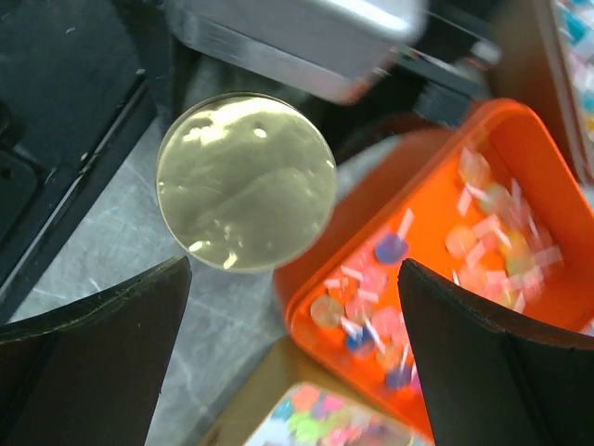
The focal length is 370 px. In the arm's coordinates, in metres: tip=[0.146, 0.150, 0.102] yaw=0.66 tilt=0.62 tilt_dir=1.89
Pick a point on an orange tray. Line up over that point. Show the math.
Orange tray: pixel (418, 180)
Going straight down, the gripper lands at: (279, 241)
Gap right in the picture ≈ 0.078 m
Gap up in the picture ≈ 0.024 m
Picture right, in the arm's axes = (cos(yaw), sin(yaw)) = (cos(0.66), sin(0.66)) = (0.790, 0.613)
Picture up, in the arm's axes = (-sin(yaw), cos(yaw)) = (-0.613, 0.790)
Move = gap right · picture right + gap up · picture up = 0.078 · (0.790, 0.613) + 0.024 · (-0.613, 0.790) = (0.047, 0.067) m
Target = tip + move = (0.146, 0.150) + (0.047, 0.067) = (0.193, 0.217) m
Distance to move = √(0.047² + 0.067²) = 0.082 m
Already lined up (within 0.02 m)? 0.082 ≥ 0.02, so no
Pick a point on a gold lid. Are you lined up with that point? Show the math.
Gold lid: pixel (246, 167)
Going straight down, the gripper lands at: (279, 241)
Gap right in the picture ≈ -0.014 m
Gap up in the picture ≈ 0.036 m
Picture right, in the arm's axes = (cos(yaw), sin(yaw)) = (cos(0.66), sin(0.66)) = (0.790, 0.613)
Picture up, in the arm's axes = (-sin(yaw), cos(yaw)) = (-0.613, 0.790)
Move = gap right · picture right + gap up · picture up = -0.014 · (0.790, 0.613) + 0.036 · (-0.613, 0.790) = (-0.033, 0.020) m
Target = tip + move = (0.146, 0.150) + (-0.033, 0.020) = (0.113, 0.170) m
Distance to move = √((-0.033)² + 0.020²) = 0.039 m
Lined up (within 0.02 m)? 0.039 ≥ 0.02, so no
